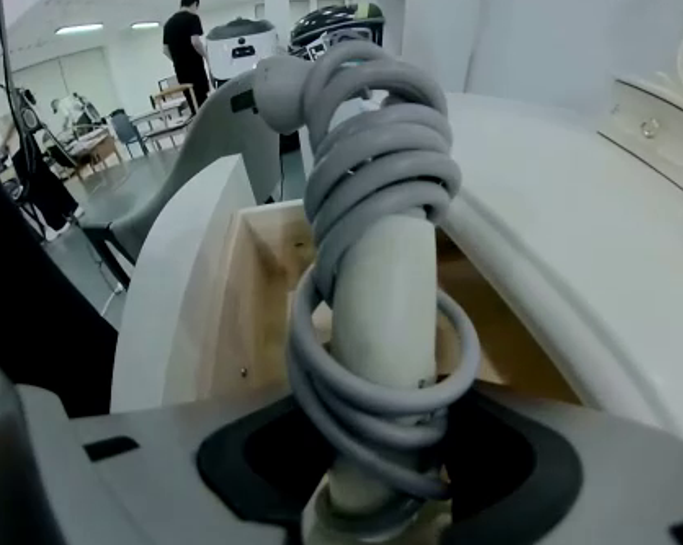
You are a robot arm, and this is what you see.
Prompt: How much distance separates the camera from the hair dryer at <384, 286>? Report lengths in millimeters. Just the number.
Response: 75

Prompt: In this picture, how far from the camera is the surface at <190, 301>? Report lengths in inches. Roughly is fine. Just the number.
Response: 5

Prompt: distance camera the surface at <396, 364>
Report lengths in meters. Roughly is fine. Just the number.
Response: 0.07

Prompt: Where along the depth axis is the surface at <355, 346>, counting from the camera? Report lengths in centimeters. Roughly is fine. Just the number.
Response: 8

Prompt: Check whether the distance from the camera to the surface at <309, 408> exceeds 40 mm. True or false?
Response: true

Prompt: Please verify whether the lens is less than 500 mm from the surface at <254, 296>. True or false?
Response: true

